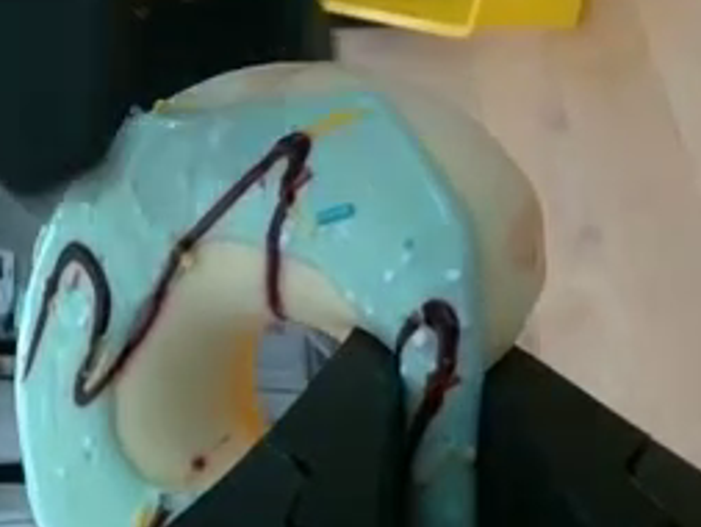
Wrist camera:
Operator: Give me the range from the camera to pixel (444, 481).
Robot: Somewhere near 3.4 inches.
Operator: I want to know how far pixel (644, 417) is from the camera.
Robot: Approximately 12.3 inches.
Operator: Camera distance of pixel (109, 264)?
Robot: Depth: 4.5 inches.
Operator: Find the distance between pixel (392, 242) and the camera.
Robot: Somewhere near 3.7 inches.
Operator: Tell me the distance from the viewpoint to pixel (48, 467).
Robot: It's 4.7 inches away.
